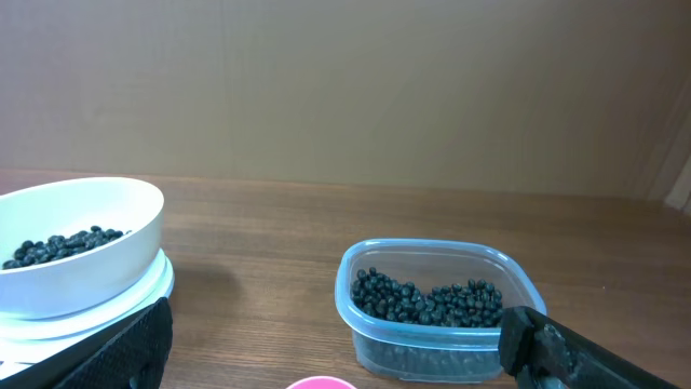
Query: Identify the one closer to the camera: point (327, 72) or point (398, 351).
Result: point (398, 351)
Query: How far apart, point to point, are point (570, 218) and point (104, 364) in centimeters?
Result: approximately 63.5 cm
Query: Please tell me the depth of point (104, 364) as seen from the camera. Report lengths in centimeters.
Result: approximately 6.8 cm
Query: Estimate, in the real 3D scene, the distance from point (334, 139) to point (526, 75). Report lengths in centimeters.
Result: approximately 32.2 cm
